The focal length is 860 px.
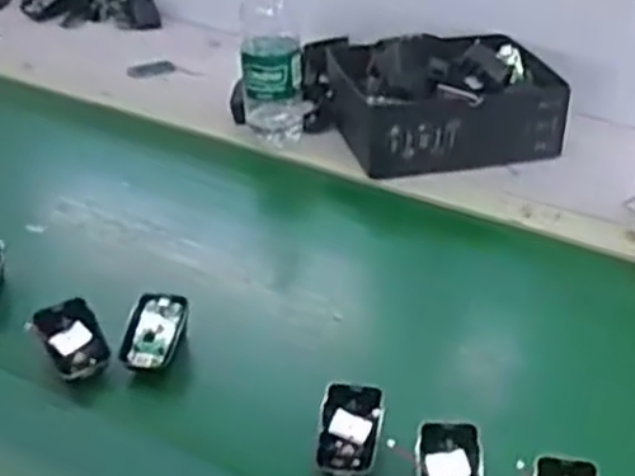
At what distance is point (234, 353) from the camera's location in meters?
0.810

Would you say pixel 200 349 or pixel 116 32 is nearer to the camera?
pixel 200 349

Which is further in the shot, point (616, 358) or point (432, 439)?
point (616, 358)

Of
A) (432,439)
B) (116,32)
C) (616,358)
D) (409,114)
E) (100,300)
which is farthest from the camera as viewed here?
(116,32)

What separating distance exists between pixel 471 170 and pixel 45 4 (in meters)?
0.772

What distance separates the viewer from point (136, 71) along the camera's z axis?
47.90 inches

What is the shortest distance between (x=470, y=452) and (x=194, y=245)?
1.264ft

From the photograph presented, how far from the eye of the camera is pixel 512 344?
3.447 ft

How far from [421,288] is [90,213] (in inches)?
15.35

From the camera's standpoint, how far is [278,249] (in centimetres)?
93.1

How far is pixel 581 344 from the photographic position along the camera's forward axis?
1.019 meters

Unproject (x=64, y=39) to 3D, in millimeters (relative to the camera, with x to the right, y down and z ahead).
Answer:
(-374, -296, 1315)

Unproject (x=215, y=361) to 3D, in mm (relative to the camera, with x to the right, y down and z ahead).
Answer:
(-91, 112, 798)

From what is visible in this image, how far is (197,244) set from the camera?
34.40 inches

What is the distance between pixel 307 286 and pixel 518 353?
28.3 cm

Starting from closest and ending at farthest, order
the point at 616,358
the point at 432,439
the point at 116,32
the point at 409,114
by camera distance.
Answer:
the point at 432,439
the point at 409,114
the point at 616,358
the point at 116,32

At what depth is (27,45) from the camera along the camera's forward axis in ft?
4.251

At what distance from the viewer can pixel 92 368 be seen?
27.97 inches

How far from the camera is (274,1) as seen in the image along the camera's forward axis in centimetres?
91.5

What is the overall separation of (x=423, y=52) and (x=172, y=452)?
1.814 ft

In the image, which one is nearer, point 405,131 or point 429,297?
point 405,131

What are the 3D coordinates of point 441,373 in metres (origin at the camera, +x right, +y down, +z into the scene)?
(0.154, 0.168, 1.052)

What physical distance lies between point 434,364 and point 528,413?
5.19 inches
